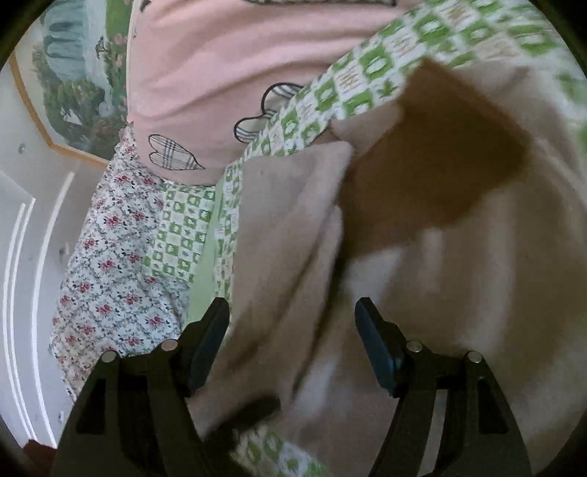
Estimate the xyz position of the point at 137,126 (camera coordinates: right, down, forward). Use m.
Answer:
(-0.425, -0.321, 0.457)

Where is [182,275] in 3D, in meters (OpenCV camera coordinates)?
(-0.375, 0.114, 0.720)

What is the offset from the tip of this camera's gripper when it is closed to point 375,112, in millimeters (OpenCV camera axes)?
(73, -149, 35)

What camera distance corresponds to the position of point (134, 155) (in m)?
0.70

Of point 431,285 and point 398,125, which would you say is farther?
point 398,125

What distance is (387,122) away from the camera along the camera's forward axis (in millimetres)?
147

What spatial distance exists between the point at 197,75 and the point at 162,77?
0.265 ft

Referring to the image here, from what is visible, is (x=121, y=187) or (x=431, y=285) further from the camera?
(x=121, y=187)

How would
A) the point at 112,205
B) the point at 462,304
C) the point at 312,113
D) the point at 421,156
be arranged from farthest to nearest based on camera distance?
the point at 112,205 > the point at 312,113 > the point at 421,156 > the point at 462,304

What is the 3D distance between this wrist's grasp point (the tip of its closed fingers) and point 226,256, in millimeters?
380

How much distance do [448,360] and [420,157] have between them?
0.12 metres

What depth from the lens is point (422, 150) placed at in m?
0.12

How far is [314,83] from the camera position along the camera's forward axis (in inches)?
10.41

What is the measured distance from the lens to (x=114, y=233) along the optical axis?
60.3 cm

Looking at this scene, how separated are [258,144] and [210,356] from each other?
409 millimetres

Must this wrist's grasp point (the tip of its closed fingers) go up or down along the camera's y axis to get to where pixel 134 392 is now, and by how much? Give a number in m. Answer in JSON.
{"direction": "down", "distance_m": 0.023}

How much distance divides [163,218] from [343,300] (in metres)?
0.75

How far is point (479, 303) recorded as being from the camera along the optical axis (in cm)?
7.7

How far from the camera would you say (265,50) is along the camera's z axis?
0.788 ft

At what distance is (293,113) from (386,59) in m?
0.17

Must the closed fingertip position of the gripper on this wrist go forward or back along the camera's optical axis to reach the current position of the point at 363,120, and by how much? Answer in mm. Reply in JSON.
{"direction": "forward", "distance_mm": 45}

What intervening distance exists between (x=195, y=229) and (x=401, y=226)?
700 millimetres

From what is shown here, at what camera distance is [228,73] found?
0.28m

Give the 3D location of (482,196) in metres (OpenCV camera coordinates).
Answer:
(0.100, -0.024, 0.084)

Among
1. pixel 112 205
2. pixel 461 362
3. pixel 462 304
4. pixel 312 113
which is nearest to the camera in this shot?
pixel 461 362

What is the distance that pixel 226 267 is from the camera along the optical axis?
471mm

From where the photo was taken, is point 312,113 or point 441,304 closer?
point 441,304
